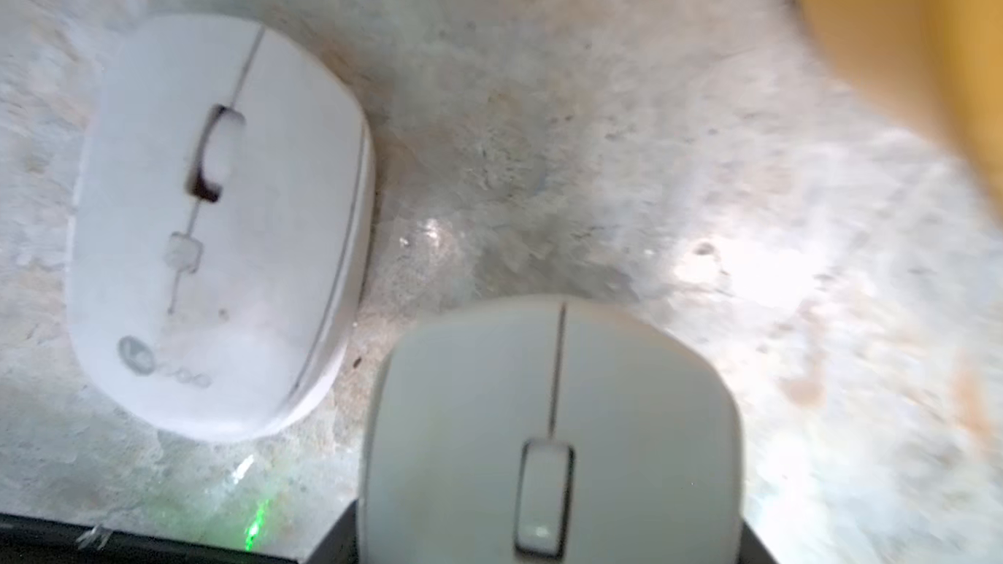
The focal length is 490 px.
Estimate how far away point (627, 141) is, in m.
0.109
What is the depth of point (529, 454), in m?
0.071
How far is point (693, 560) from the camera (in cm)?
6.9
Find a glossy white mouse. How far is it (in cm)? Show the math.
Location: (226, 177)
Opposite edges: (189, 436), (250, 22)
Size in the image = √((250 − 189)² + (436 − 22)²) = 418 px
Physical size ≈ 8.6 cm
Distance = focal length × physical size / size in the image = 490 × 8.6 / 418 = 10.1 cm
